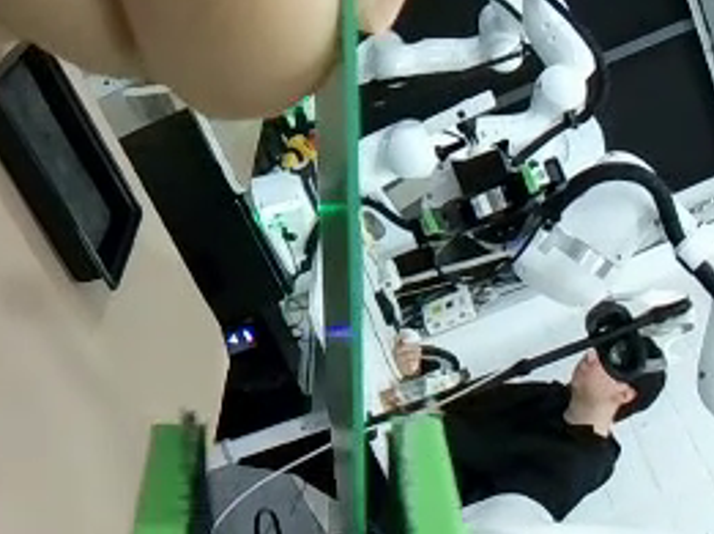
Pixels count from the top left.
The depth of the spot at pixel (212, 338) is 0.987 m.
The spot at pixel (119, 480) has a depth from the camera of 0.676 m.
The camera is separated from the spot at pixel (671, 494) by 3.620 m.
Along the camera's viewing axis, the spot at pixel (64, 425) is 0.633 m out.
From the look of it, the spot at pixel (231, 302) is 1.999 m from the camera.
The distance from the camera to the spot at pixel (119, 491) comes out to 0.670 m.
